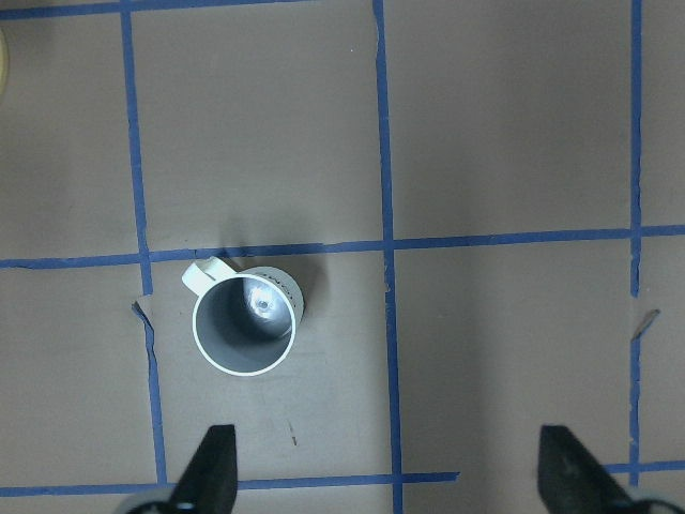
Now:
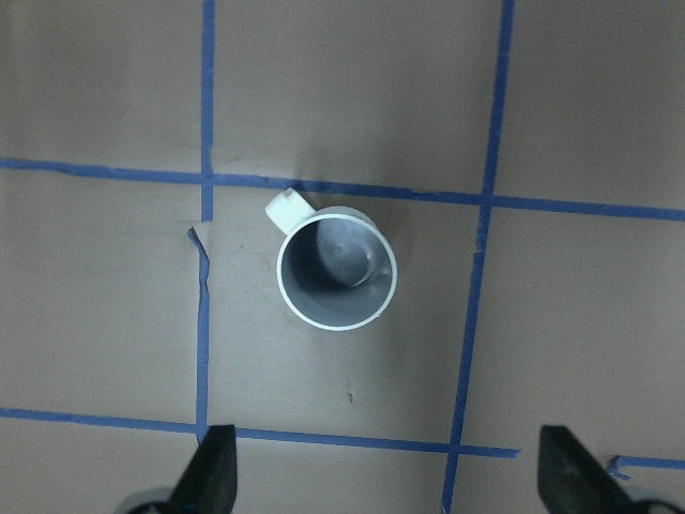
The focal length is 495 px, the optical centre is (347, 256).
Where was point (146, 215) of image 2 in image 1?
[95, 295]
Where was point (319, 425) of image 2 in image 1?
[270, 471]
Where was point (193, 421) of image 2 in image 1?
[155, 480]
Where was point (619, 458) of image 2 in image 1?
hidden
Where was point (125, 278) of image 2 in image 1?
[82, 354]
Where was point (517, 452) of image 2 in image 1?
[456, 474]
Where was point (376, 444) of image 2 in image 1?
[325, 484]
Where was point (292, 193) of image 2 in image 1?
[214, 260]
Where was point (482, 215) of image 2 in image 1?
[386, 259]
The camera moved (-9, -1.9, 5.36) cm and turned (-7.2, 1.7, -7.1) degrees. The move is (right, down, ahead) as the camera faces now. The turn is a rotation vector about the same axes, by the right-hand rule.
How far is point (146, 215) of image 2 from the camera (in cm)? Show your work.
Match in image 1: (95, 295)
Lens distortion: small
Without the rotation = (95, 295) rotated by (7.2, -1.7, 7.1) degrees = (77, 200)
Parallax in x = 77 - 146 = -69 px
Pixels from centre = 77 - 347 = -270 px
Depth = (focal length × move right - pixels from centre × move ahead) / parallax = (495 × (-9) - (-270) × 5.36) / (-69) = (-4455 - (-1447.2)) / (-69) = -3007.8 / (-69) = 43.6 cm
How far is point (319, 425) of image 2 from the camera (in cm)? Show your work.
Match in image 1: (270, 471)
Lens distortion: small
Without the rotation = (270, 471) rotated by (7.2, -1.7, 7.1) degrees = (237, 390)
Parallax in x = 237 - 319 = -82 px
Pixels from centre = 237 - 347 = -110 px
Depth = (focal length × move right - pixels from centre × move ahead) / parallax = (495 × (-9) - (-110) × 5.36) / (-82) = (-4455 - (-589.6)) / (-82) = -3865.4 / (-82) = 47.1 cm
